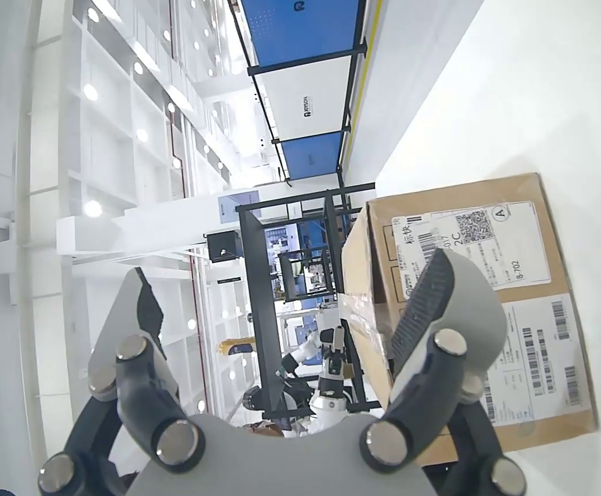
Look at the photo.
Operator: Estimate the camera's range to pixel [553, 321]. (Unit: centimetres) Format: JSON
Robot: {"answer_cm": 23.5}
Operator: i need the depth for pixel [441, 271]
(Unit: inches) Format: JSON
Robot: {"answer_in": 3.5}
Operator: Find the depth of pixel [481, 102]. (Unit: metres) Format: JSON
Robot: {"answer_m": 0.299}
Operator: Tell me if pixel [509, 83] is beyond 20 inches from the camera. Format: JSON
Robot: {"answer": false}
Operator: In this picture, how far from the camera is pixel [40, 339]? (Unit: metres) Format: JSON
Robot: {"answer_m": 3.001}
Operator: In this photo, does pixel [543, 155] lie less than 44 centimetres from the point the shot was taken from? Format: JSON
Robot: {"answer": true}
